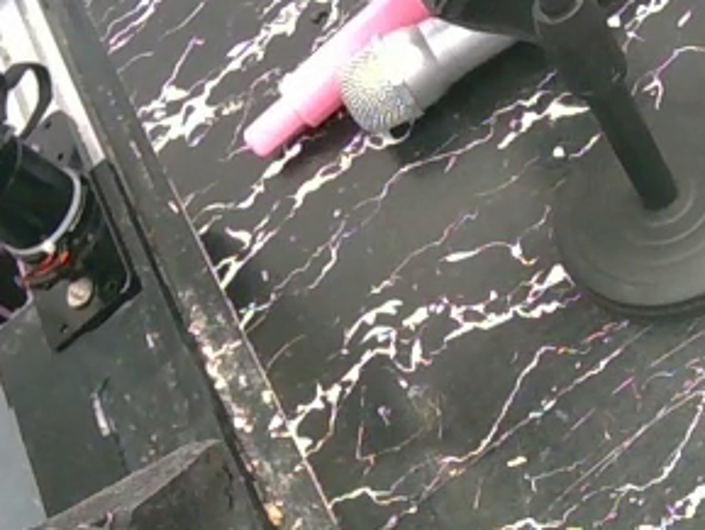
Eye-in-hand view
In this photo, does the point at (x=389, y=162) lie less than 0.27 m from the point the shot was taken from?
No.

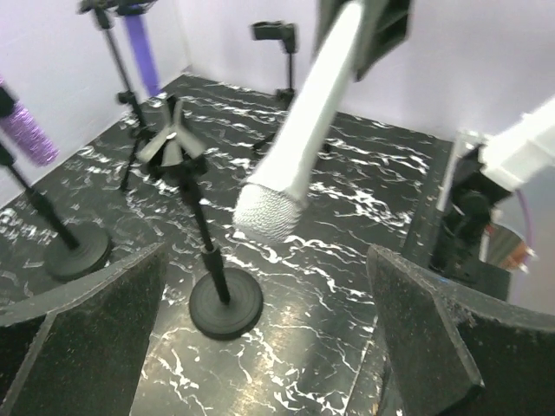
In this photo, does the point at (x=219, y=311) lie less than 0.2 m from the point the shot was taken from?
No.

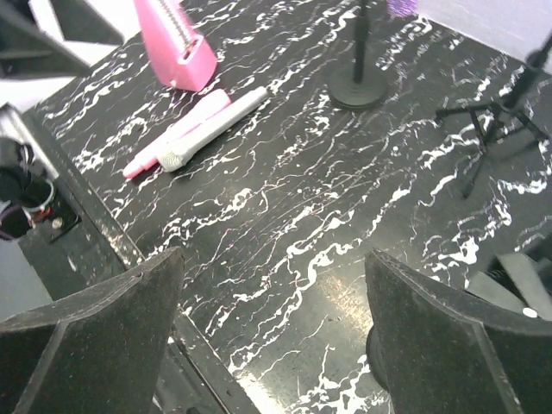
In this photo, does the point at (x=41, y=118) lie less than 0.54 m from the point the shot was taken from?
No.

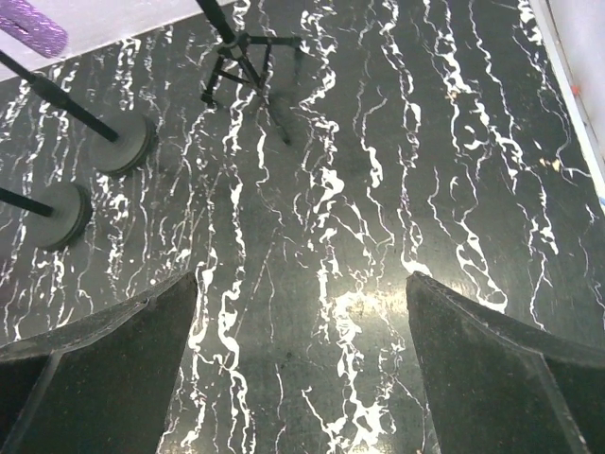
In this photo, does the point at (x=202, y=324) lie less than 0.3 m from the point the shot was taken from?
No.

